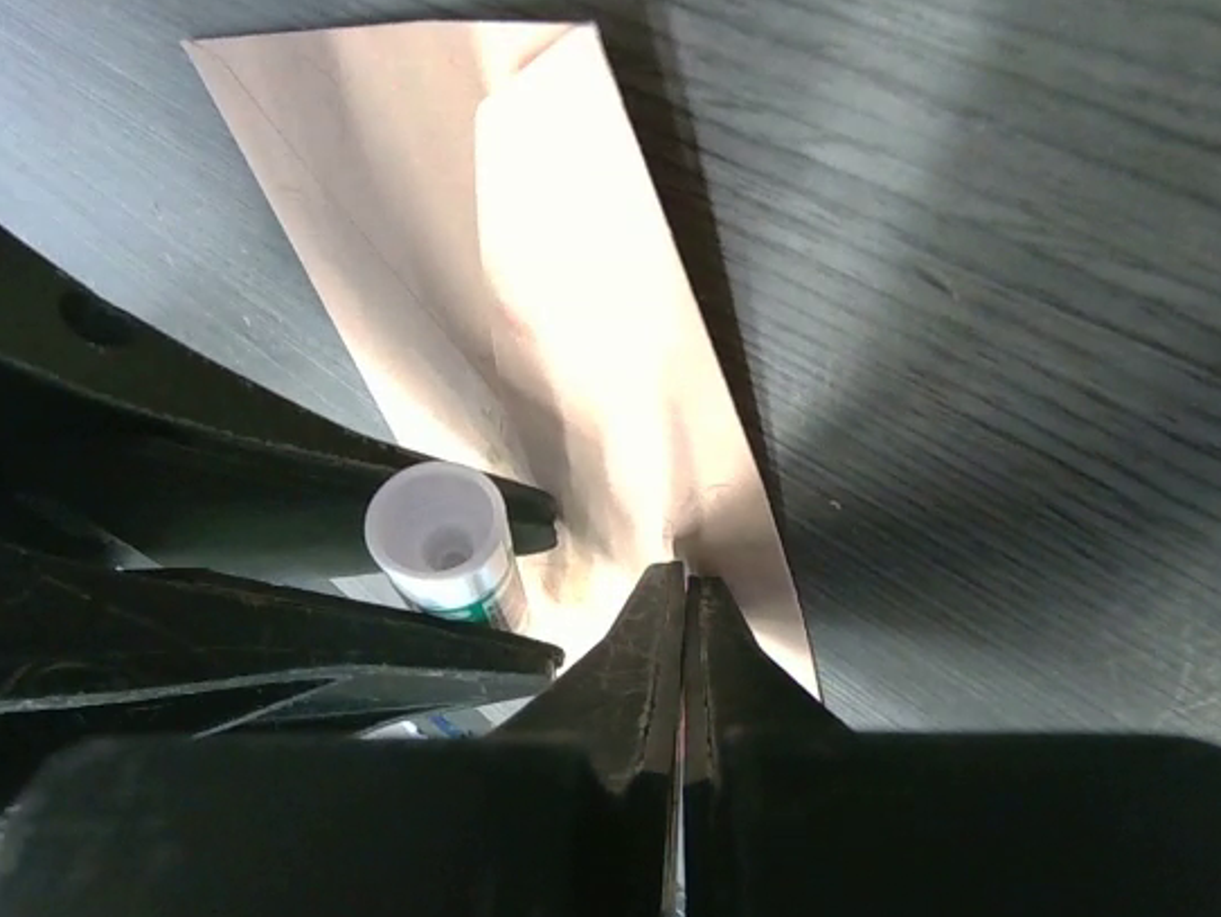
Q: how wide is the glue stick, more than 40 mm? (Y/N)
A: N.
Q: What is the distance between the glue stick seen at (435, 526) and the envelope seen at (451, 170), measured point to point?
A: 49 mm.
